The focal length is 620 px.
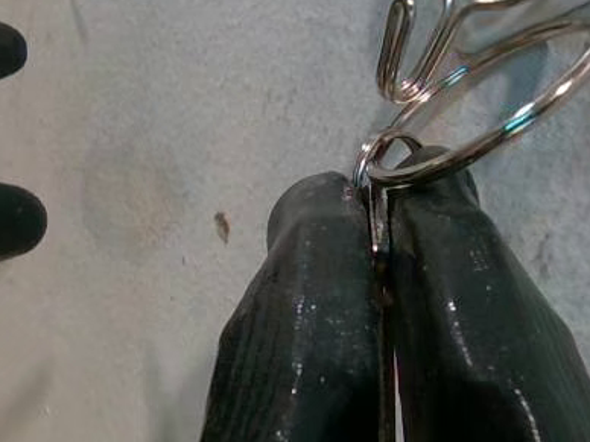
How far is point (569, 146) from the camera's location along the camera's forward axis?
99mm

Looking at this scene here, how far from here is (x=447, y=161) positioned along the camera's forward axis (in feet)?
0.325

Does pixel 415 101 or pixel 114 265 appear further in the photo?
pixel 114 265

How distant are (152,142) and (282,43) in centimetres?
7.2

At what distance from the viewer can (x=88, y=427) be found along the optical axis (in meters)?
0.259

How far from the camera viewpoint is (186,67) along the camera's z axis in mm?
183

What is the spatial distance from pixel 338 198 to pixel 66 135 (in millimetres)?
204

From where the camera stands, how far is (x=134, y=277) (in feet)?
0.720

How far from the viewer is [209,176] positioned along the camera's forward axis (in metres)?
0.178

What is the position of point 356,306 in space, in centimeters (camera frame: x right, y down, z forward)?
(0.7, 0.9, 6.5)

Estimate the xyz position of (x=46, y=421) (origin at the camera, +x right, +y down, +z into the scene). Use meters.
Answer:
(-0.115, 0.092, 0.300)

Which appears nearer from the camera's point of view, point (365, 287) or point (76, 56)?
point (365, 287)

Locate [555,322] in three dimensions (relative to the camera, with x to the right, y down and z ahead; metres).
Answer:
(0.031, 0.012, 0.074)

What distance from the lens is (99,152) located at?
0.235 meters

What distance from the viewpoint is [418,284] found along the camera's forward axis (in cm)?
7.0

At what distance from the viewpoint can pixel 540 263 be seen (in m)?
0.105

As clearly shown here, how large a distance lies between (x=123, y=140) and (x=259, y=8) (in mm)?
85

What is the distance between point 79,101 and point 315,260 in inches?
8.12

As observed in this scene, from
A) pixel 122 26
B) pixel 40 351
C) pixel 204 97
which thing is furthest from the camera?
pixel 40 351

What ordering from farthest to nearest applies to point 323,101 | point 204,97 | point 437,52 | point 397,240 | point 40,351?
point 40,351, point 204,97, point 323,101, point 437,52, point 397,240

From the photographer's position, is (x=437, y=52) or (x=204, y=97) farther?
(x=204, y=97)

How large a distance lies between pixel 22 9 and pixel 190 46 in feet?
0.549

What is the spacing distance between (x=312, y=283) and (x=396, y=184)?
3.7 centimetres
